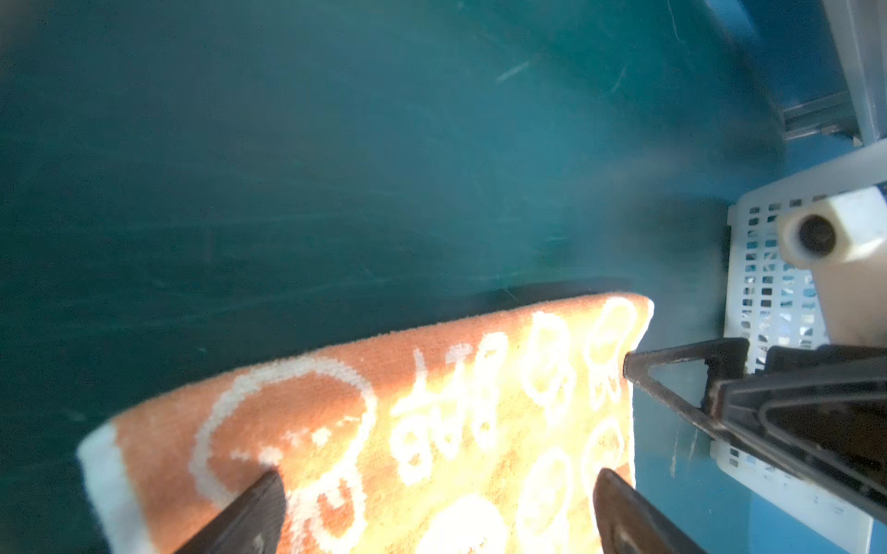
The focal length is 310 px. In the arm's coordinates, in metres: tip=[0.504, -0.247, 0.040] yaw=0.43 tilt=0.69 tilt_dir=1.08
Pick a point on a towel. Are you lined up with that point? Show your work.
Towel: at (439, 437)
Going straight down, the gripper lands at: (400, 437)
Gap right in the image ≈ 0.017 m
Gap up in the image ≈ -0.004 m
Image right, in the arm's axes = (cos(yaw), sin(yaw)) = (cos(0.43), sin(0.43)) = (0.909, 0.417)
Image up, in the arm's axes = (-sin(yaw), cos(yaw)) = (-0.417, 0.909)
Move = gap right × image right + gap up × image up = 0.017 × (0.909, 0.417) + (-0.004) × (-0.417, 0.909) = (0.017, 0.003) m
Goal = tip + move = (0.504, -0.247) + (0.017, 0.003) = (0.521, -0.244) m
Distance to move = √(0.017² + 0.003²) = 0.017 m
Lined up (within 0.02 m)? 0.017 < 0.02, so yes
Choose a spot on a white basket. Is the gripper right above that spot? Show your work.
White basket: at (774, 314)
Going straight down, the gripper lands at: (400, 437)
Gap right in the image ≈ 0.351 m
Gap up in the image ≈ 0.023 m
Image right, in the arm's axes = (cos(yaw), sin(yaw)) = (cos(0.43), sin(0.43)) = (0.909, 0.417)
Image up, in the arm's axes = (-sin(yaw), cos(yaw)) = (-0.417, 0.909)
Move = gap right × image right + gap up × image up = 0.351 × (0.909, 0.417) + 0.023 × (-0.417, 0.909) = (0.309, 0.167) m
Goal = tip + move = (0.504, -0.247) + (0.309, 0.167) = (0.813, -0.080) m
Distance to move = √(0.309² + 0.167²) = 0.351 m
Lined up (within 0.02 m)? 0.351 ≥ 0.02, so no
